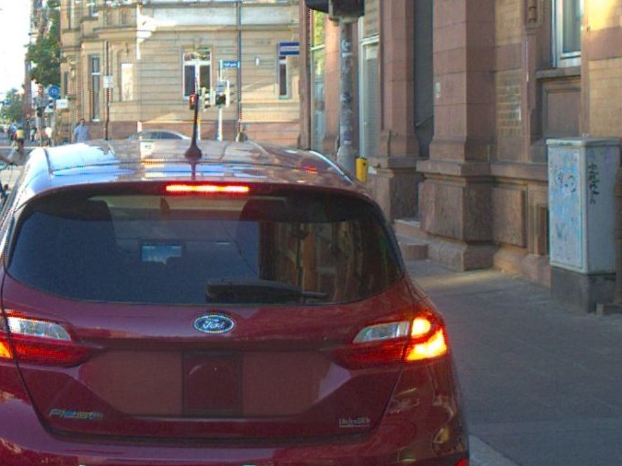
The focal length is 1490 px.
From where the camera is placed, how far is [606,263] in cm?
1176

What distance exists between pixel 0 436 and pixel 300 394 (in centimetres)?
86

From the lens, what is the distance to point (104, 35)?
62687 mm

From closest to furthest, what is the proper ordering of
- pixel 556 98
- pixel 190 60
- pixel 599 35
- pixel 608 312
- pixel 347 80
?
pixel 608 312 → pixel 599 35 → pixel 556 98 → pixel 347 80 → pixel 190 60

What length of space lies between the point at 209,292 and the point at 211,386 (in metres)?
0.25

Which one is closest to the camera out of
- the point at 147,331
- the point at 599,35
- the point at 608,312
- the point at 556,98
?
the point at 147,331

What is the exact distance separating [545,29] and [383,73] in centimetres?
435

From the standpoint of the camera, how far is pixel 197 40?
62346 millimetres

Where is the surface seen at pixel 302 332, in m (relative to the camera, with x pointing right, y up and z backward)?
(-0.03, -0.27, -4.29)

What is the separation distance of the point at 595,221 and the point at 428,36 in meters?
6.32

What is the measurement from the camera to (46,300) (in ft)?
13.9

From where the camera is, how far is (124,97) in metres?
62.8

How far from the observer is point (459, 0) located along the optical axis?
49.4 ft

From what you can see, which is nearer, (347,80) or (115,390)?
(115,390)

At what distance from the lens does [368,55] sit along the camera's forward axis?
65.9ft

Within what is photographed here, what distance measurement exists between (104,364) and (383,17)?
14.2m

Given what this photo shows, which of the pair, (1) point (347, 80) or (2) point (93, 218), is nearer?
(2) point (93, 218)

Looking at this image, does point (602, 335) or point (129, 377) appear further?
point (602, 335)

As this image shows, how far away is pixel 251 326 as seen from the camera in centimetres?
426

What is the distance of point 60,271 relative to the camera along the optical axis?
4.32 m

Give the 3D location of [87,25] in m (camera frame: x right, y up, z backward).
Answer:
(-10.41, 9.25, -68.59)

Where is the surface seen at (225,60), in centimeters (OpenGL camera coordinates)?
(-359, 693, -6252)

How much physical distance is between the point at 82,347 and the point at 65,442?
0.85ft
